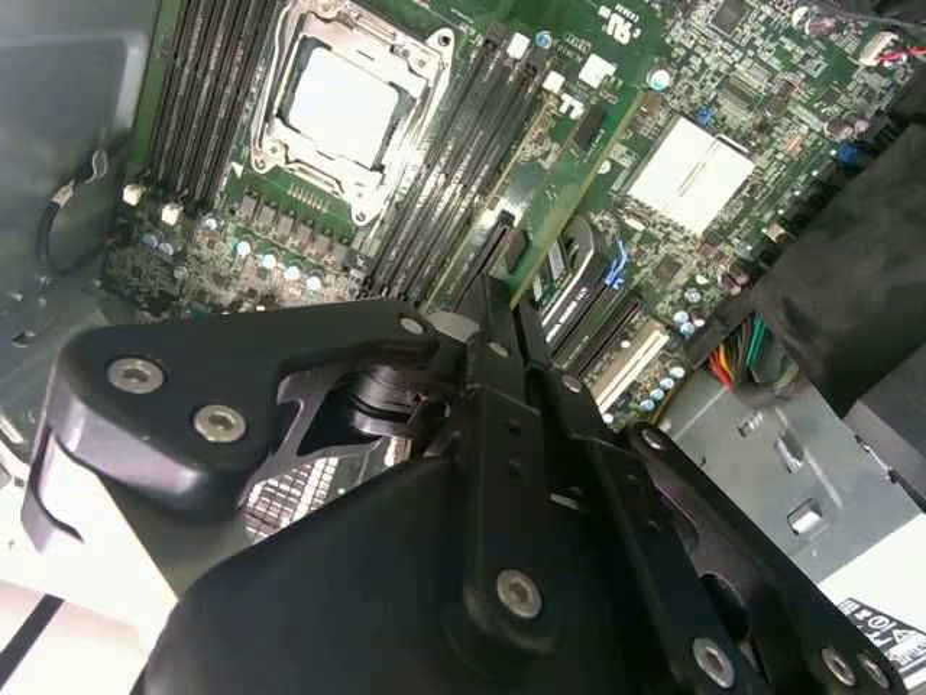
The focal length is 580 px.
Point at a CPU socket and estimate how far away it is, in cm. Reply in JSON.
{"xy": [355, 90], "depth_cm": 26.0}
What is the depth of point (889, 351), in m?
0.198
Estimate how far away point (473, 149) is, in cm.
27.6
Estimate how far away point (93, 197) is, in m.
0.282
